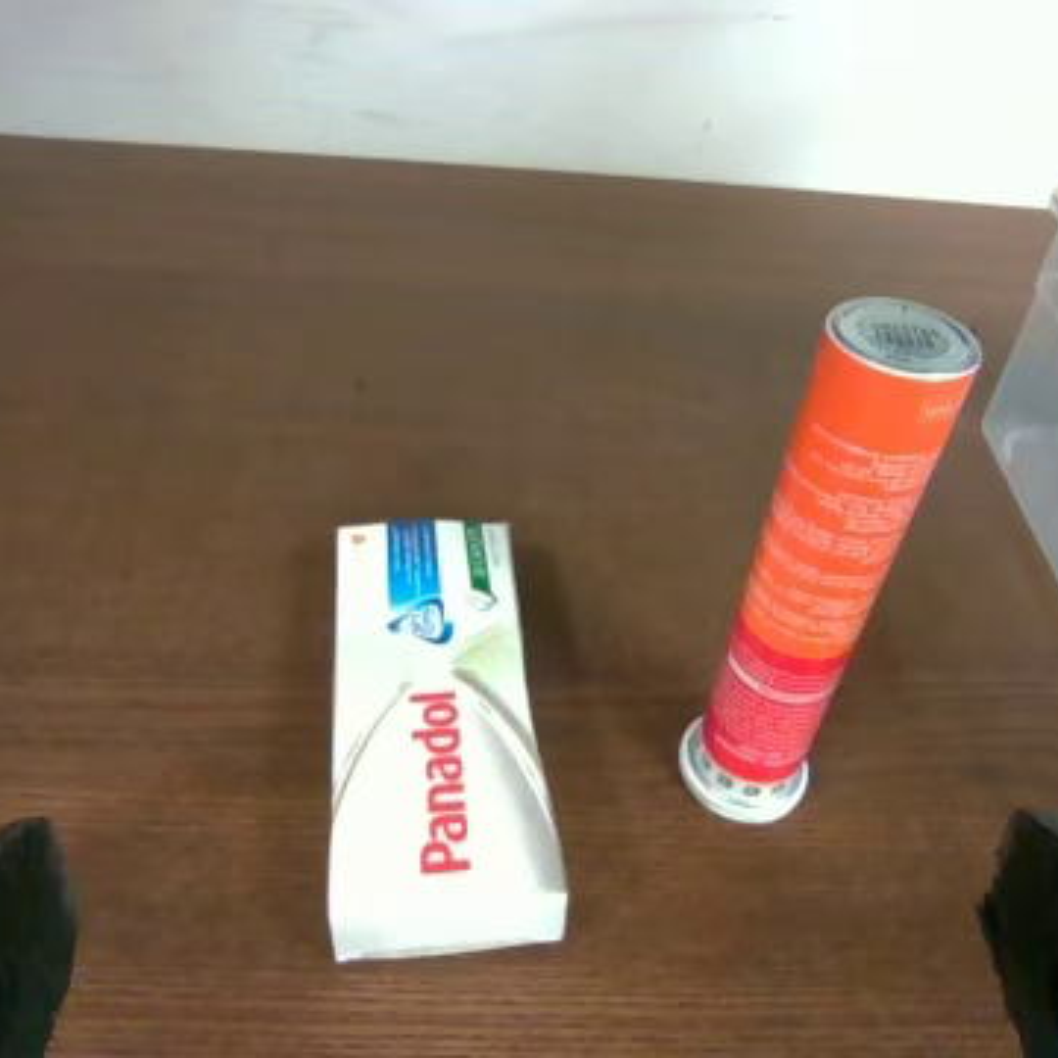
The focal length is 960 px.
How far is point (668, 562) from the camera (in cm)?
32.2
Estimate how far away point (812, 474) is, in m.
0.183
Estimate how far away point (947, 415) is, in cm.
16.9
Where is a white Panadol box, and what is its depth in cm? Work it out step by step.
Pixel: (442, 824)
Opposite edges: (332, 743), (534, 731)
Span in the image = sqrt((534 - 332)**2 + (743 - 731)**2) = 202 px
Real span ~ 4.8 cm
Depth = focal length * real span / span in the image = 960 * 4.8 / 202 = 22.8 cm
